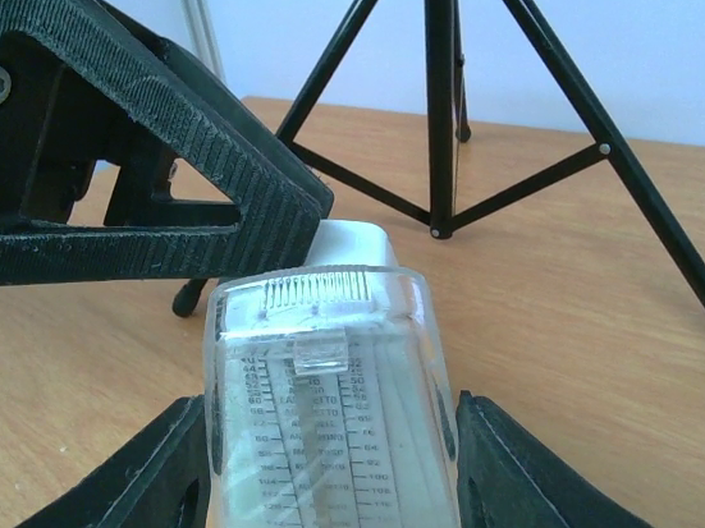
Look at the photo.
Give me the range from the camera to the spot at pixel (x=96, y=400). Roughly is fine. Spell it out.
Thirty-four centimetres
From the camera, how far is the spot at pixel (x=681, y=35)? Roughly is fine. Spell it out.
Forty-nine centimetres
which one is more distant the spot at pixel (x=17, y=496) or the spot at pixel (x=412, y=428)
The spot at pixel (x=17, y=496)
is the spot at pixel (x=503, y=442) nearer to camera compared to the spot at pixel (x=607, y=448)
Yes
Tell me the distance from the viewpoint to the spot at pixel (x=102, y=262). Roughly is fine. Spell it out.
Nine centimetres
